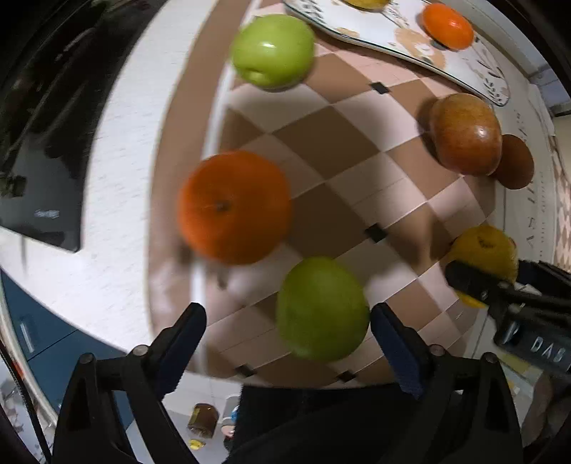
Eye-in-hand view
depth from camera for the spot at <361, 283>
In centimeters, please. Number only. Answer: 14.0
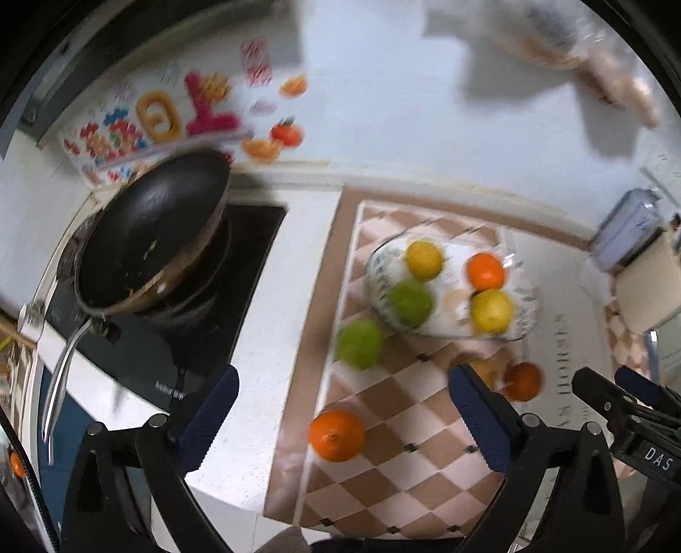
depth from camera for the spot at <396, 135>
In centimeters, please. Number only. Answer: 37.2
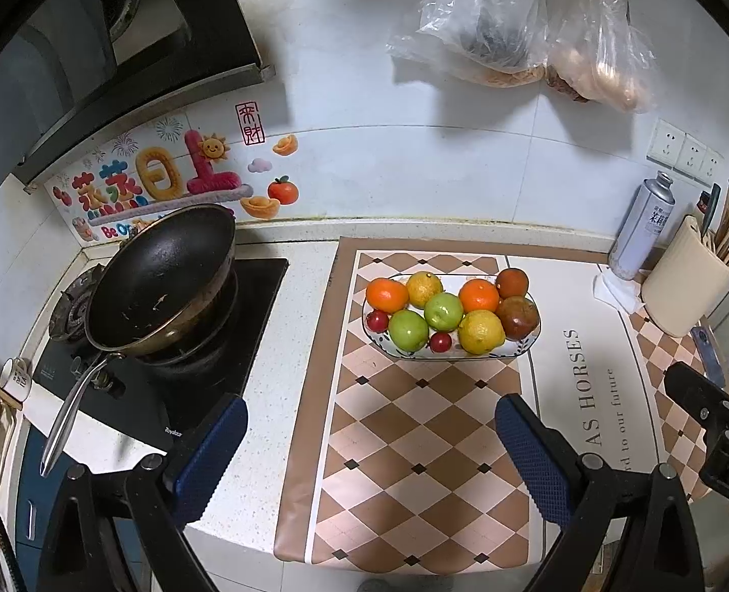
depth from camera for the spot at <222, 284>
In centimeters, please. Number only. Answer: 41.1
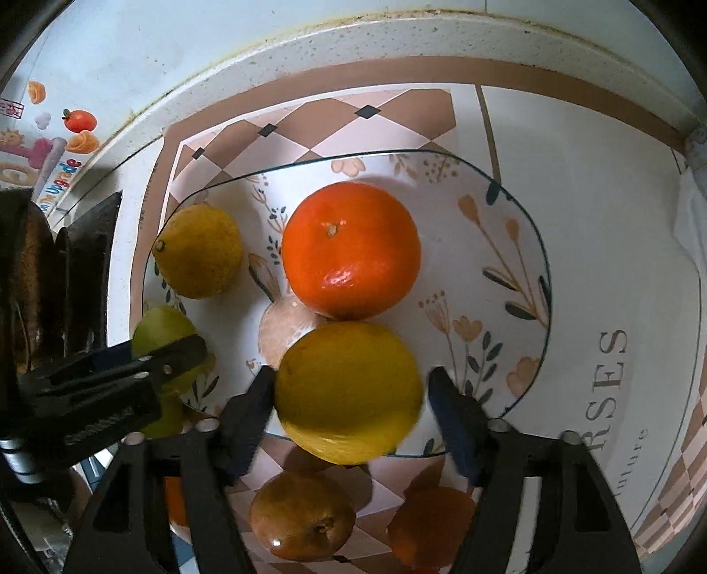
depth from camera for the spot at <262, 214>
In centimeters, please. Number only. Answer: 16.7
